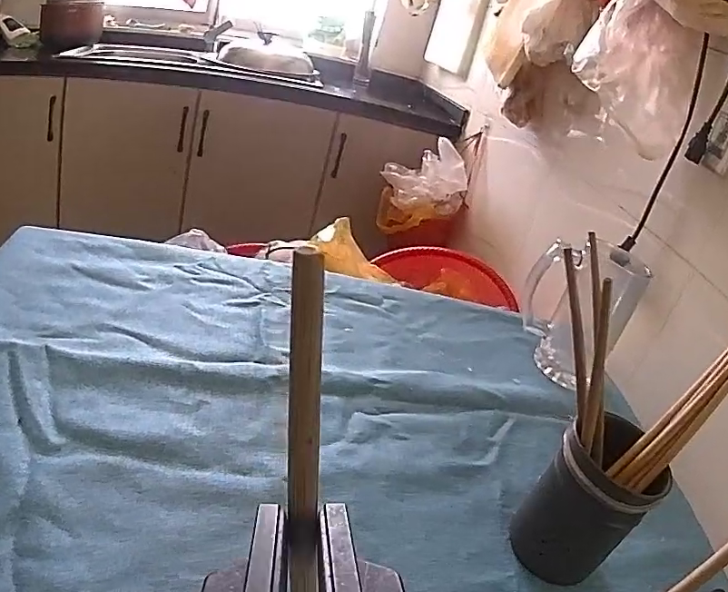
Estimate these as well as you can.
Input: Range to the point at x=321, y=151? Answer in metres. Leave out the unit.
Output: 1.481
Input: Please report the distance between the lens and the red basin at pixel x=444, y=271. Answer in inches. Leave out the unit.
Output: 42.0
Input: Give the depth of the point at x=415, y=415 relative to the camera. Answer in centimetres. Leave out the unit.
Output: 45.6
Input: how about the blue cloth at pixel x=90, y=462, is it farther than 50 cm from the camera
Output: No
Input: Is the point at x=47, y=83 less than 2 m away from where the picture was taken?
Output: Yes
